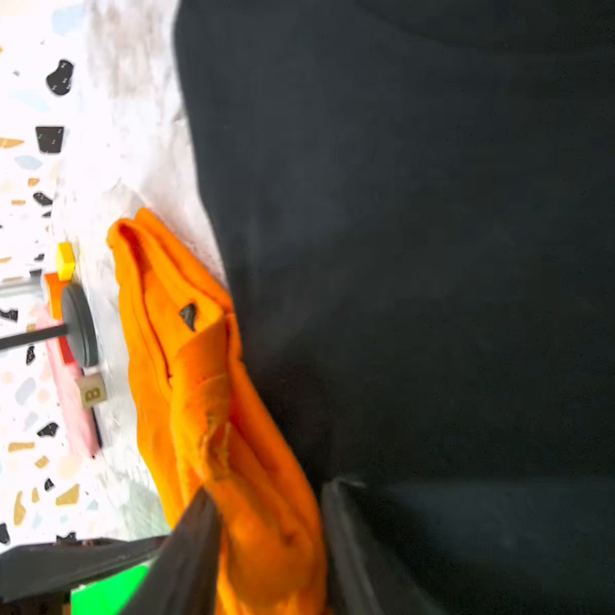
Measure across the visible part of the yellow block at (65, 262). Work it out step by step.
Real span ≈ 5.2 cm
Edge pixels: (65, 242), (65, 281)
Apparent span = 281 − 242 = 39 px
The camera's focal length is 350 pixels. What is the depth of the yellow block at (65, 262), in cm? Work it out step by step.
Depth = focal length × real span ÷ apparent span = 350 × 5.2 ÷ 39 = 46.7 cm
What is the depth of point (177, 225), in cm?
20.4
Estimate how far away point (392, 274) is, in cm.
8.1
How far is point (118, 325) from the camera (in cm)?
35.1
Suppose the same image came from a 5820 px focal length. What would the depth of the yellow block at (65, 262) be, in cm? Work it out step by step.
Depth = focal length × real span ÷ apparent span = 5820 × 5.2 ÷ 39 = 776.0 cm
